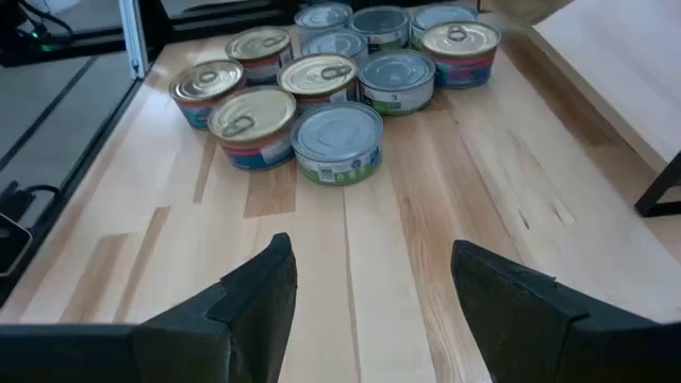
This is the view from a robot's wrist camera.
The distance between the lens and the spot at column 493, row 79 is 39.9 centimetres.
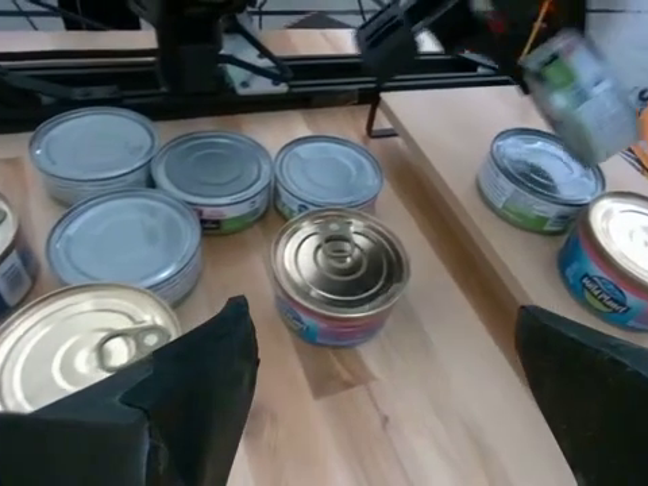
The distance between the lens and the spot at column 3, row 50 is 42.9 centimetres.
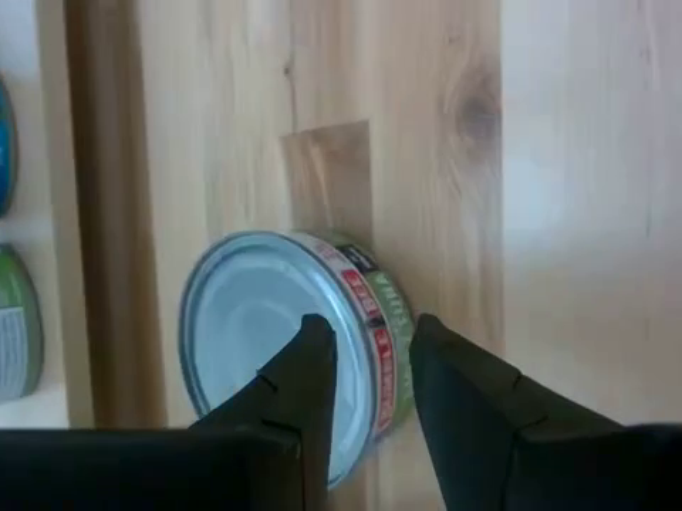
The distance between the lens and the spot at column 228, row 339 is 14.4 centimetres.
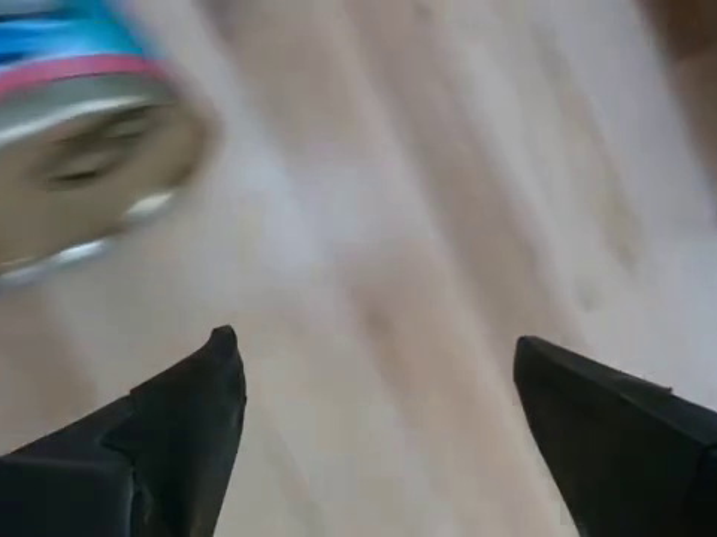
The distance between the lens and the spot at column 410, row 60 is 18.2 centimetres.
